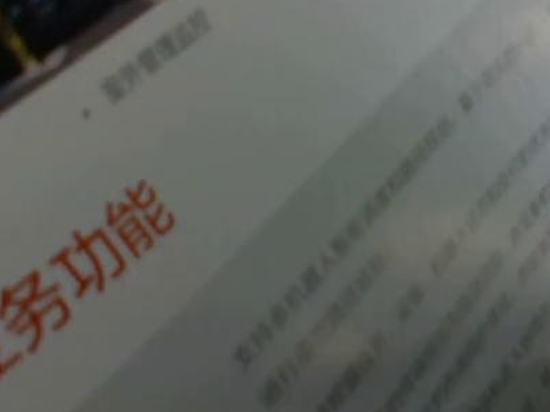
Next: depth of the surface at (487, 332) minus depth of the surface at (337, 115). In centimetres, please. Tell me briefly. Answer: By about 2.6 cm.
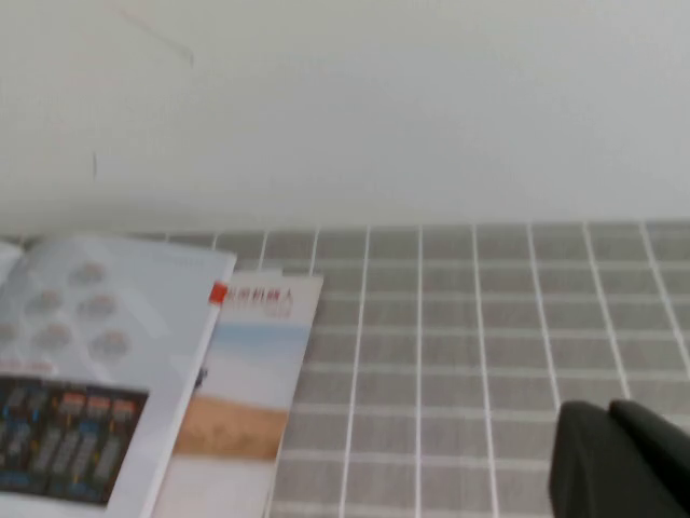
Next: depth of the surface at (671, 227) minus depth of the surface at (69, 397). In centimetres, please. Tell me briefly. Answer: By about 10.9 cm.
